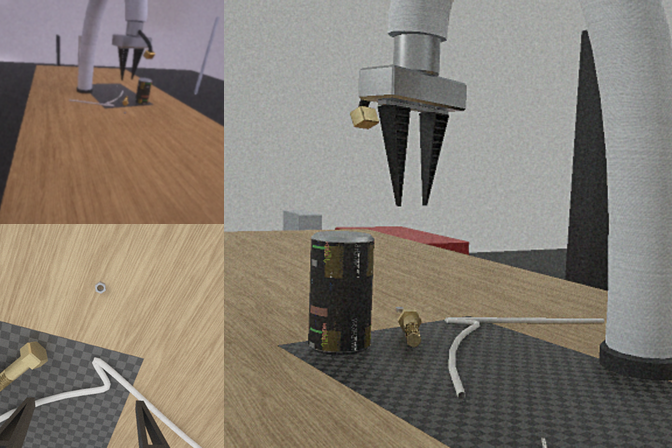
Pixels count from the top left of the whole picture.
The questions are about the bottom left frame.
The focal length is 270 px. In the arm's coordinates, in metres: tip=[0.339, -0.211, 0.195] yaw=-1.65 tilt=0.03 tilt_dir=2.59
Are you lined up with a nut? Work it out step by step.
Nut: pixel (100, 290)
Going straight down, the gripper lands at: (100, 300)
Gap right in the picture ~ 0.000 m
Gap up in the picture ~ 0.011 m
Picture right, in the arm's axes = (cos(yaw), sin(yaw)) = (cos(-1.65), sin(-1.65)) = (-0.079, -0.997)
Picture up, in the arm's axes = (-sin(yaw), cos(yaw)) = (0.997, -0.079)
Move = gap right * picture right + gap up * picture up = 0.000 * (-0.079, -0.997) + 0.011 * (0.997, -0.079) = (0.011, -0.001) m
Goal = tip + move = (0.339, -0.211) + (0.011, -0.001) = (0.350, -0.212) m
Length of the move = sqrt(0.011**2 + (-0.001)**2) = 0.011 m
Lined up (within 0.02 m)? 0.011 < 0.02, so yes
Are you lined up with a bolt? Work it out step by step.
Bolt: pixel (27, 360)
Going straight down, the gripper lands at: (100, 300)
Gap right in the picture ~ -0.071 m
Gap up in the picture ~ -0.058 m
Picture right, in the arm's axes = (cos(yaw), sin(yaw)) = (cos(-1.65), sin(-1.65)) = (-0.079, -0.997)
Picture up, in the arm's axes = (-sin(yaw), cos(yaw)) = (0.997, -0.079)
Move = gap right * picture right + gap up * picture up = -0.071 * (-0.079, -0.997) + (-0.058) * (0.997, -0.079) = (-0.052, 0.075) m
Goal = tip + move = (0.339, -0.211) + (-0.052, 0.075) = (0.287, -0.136) m
Length of the move = sqrt((-0.052)**2 + 0.075**2) = 0.091 m
Lined up (within 0.02 m)? 0.091 >= 0.02, so no
